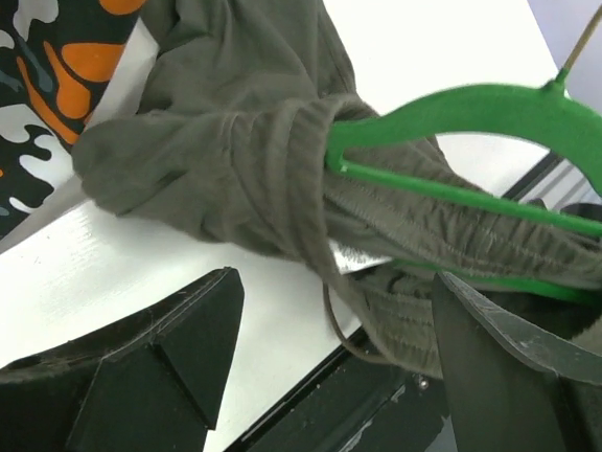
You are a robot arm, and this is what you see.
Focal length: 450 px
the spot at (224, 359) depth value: 13cm
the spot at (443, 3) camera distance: 51cm
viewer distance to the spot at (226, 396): 37cm
